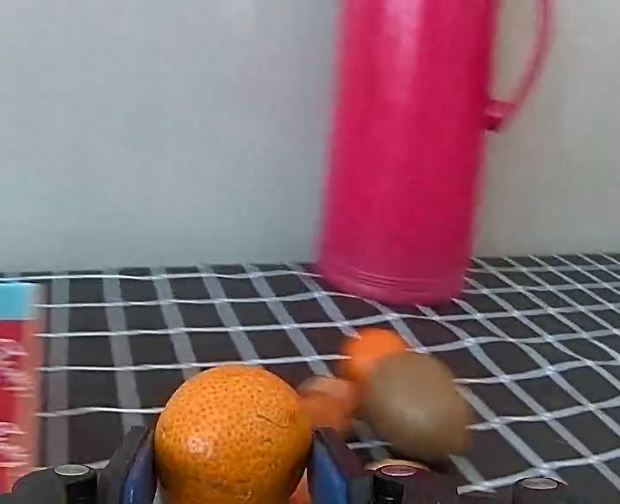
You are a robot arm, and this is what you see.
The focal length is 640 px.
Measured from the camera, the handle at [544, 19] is 46.4 cm away.
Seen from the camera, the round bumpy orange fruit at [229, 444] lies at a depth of 12.3 cm.
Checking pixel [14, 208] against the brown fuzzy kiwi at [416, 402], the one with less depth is the brown fuzzy kiwi at [416, 402].
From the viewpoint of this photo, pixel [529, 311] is 50.4 cm away.
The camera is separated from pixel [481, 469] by 29.9 cm.
